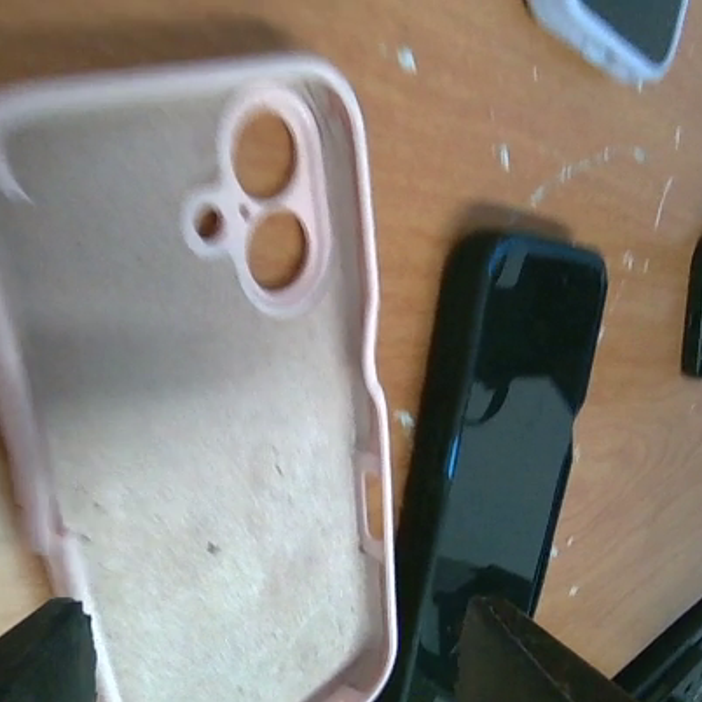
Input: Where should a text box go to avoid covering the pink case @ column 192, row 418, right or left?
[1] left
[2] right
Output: [2]
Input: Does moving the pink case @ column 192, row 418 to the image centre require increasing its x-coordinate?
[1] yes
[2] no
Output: [1]
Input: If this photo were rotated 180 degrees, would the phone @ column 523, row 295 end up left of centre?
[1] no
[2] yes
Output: [2]
